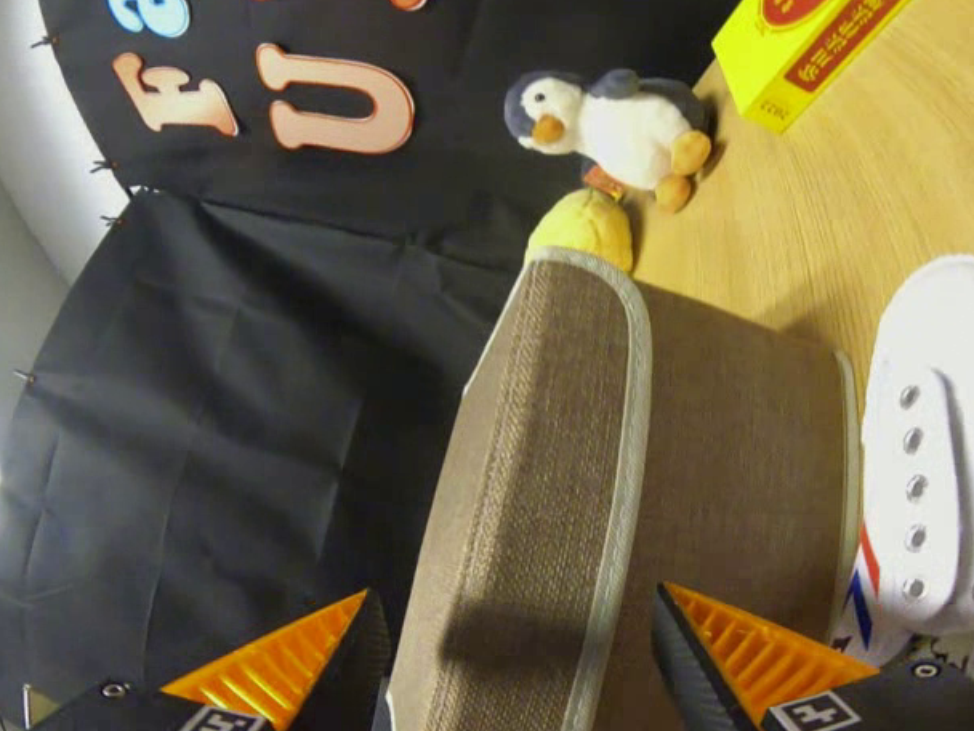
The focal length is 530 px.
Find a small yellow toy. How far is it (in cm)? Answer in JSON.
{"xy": [582, 225], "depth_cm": 55.8}
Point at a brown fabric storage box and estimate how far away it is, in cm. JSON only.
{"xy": [737, 459], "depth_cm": 17.9}
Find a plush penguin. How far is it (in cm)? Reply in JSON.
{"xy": [614, 129], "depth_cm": 44.5}
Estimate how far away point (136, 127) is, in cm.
86.4
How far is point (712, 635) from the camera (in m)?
0.11
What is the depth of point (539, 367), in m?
0.16
